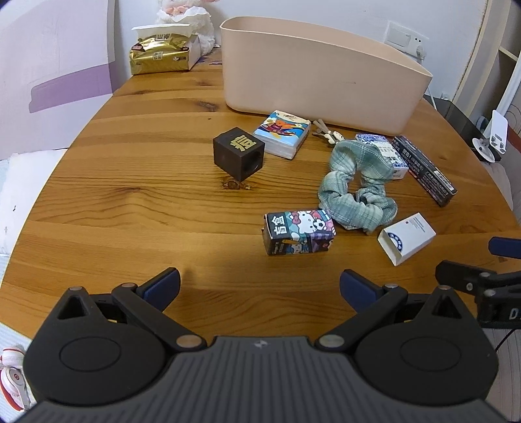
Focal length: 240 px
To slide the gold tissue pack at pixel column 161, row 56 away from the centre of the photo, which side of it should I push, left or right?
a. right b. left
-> a
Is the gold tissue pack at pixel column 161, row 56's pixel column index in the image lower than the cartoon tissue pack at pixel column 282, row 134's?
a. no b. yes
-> b
